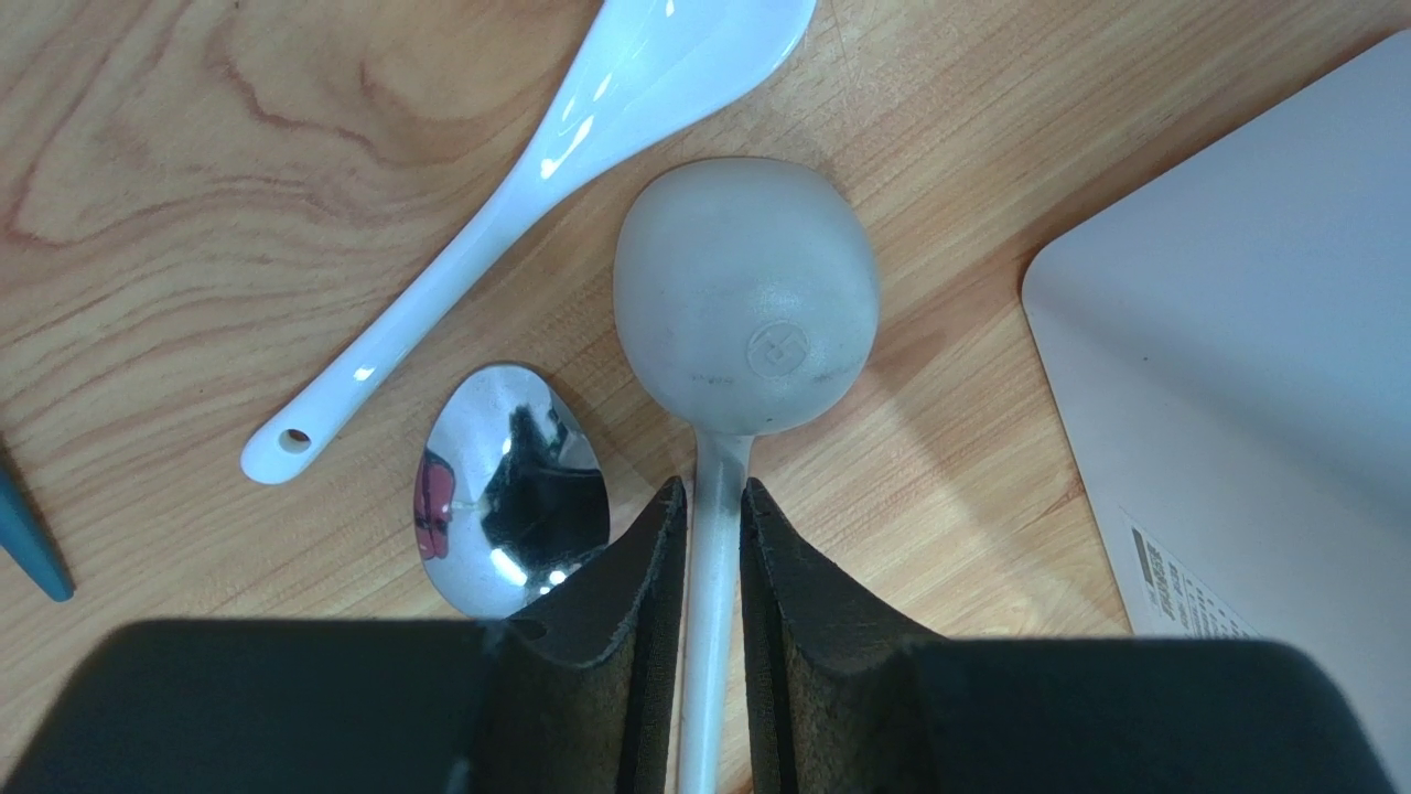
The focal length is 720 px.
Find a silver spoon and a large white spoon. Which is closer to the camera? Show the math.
Silver spoon: pixel (507, 489), depth ≈ 13.7 cm
Large white spoon: pixel (674, 58), depth ≈ 10.5 cm
Comparison: 10.5 < 13.7
Closer: large white spoon
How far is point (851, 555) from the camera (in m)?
0.172
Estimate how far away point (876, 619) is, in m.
0.079
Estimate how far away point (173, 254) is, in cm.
11.1
